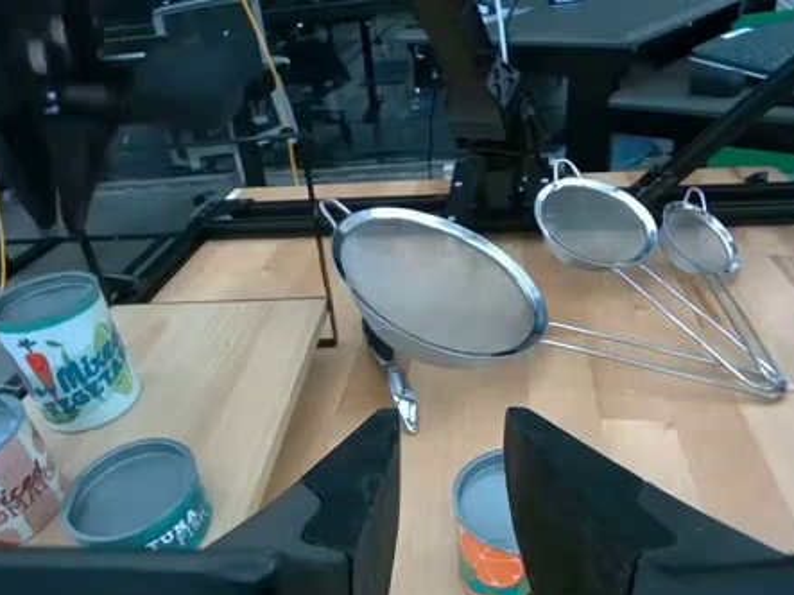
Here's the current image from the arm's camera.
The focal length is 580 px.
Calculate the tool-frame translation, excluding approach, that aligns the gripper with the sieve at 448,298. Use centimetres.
right by 3.3 centimetres and down by 8.6 centimetres
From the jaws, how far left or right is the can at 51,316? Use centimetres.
left by 21.2 centimetres
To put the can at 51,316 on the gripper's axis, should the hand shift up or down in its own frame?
down
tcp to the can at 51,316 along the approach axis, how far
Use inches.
8.7 inches
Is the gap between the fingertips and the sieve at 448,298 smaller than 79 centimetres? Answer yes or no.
yes
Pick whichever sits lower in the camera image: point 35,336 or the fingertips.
the fingertips
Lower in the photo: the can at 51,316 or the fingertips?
the fingertips
